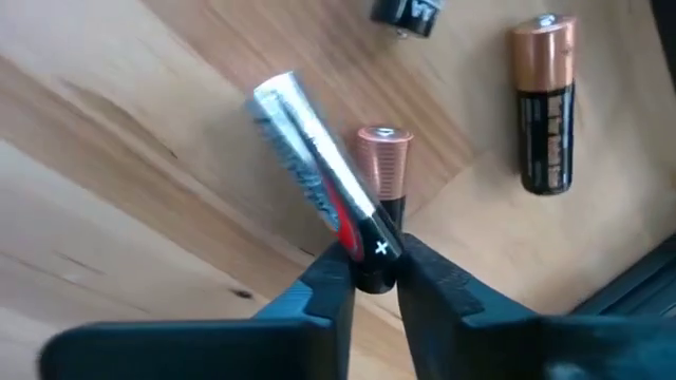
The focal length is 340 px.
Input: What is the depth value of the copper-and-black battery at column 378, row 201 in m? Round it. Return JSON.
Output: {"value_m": 0.09}
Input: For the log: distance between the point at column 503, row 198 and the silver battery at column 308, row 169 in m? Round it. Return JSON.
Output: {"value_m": 0.07}
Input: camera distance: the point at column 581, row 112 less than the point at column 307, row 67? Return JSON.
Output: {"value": false}
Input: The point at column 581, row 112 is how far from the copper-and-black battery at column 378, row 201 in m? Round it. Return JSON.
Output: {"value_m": 0.07}
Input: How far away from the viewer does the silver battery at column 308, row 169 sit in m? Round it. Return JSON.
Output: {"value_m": 0.08}
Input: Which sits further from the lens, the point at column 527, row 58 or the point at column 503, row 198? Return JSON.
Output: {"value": "point at column 503, row 198"}
